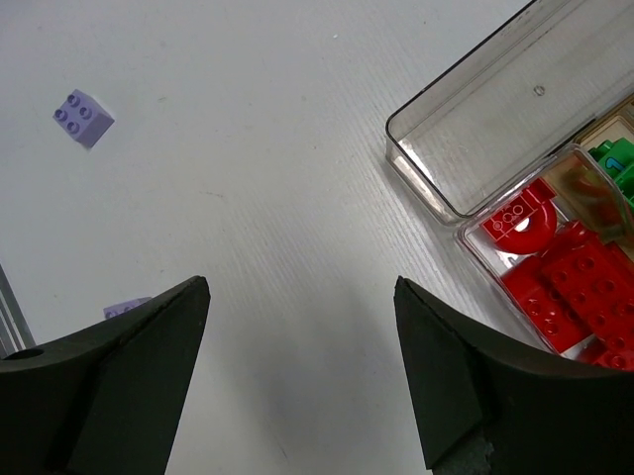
side offset from the jaws to the lilac lego at pixel (80, 116) ... 18.7 cm left.
the lilac lego at pixel (80, 116) approach-axis distance ahead of gripper ... 19.4 cm.
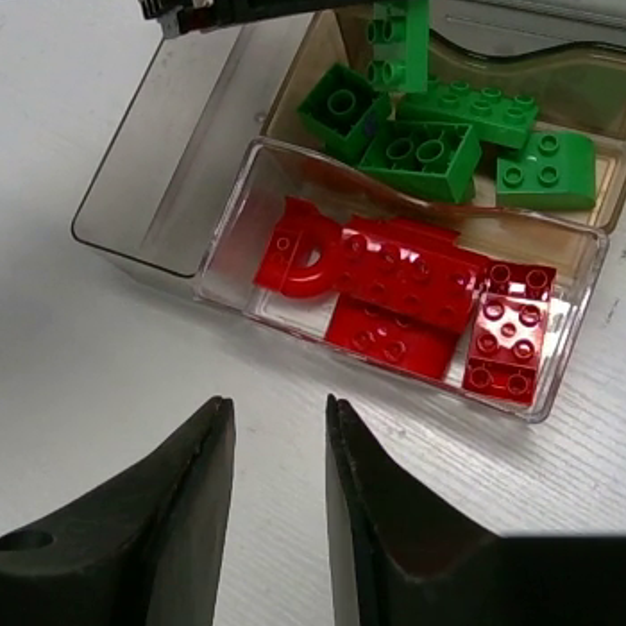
side offset from the jaws to the green four-stud lego at pixel (401, 22) ... 4.1 cm right.
the green four-stud lego at pixel (401, 22) approach-axis distance ahead of gripper ... 18.0 cm.
